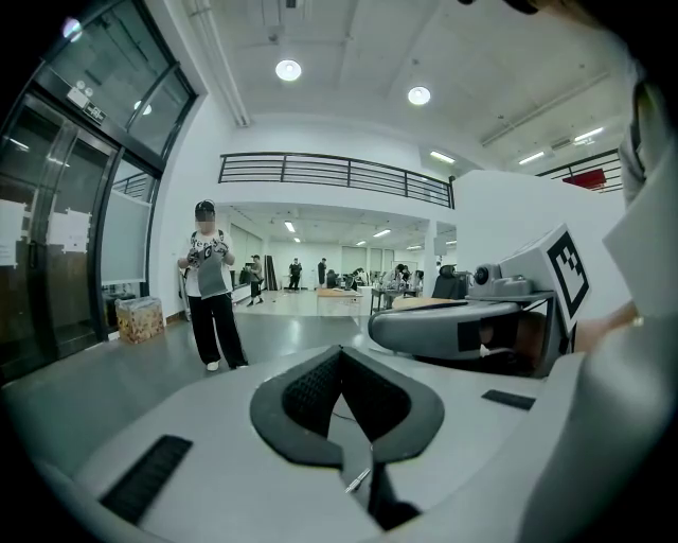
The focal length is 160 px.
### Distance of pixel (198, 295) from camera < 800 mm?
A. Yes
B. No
B

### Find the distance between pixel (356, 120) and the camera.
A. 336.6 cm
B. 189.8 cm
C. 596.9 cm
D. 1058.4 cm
A

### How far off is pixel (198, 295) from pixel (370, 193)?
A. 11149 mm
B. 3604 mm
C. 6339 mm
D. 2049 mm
B

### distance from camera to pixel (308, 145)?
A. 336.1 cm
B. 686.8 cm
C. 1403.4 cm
A

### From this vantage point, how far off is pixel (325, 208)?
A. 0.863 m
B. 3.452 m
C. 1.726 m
B

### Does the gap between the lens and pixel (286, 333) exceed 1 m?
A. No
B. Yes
B

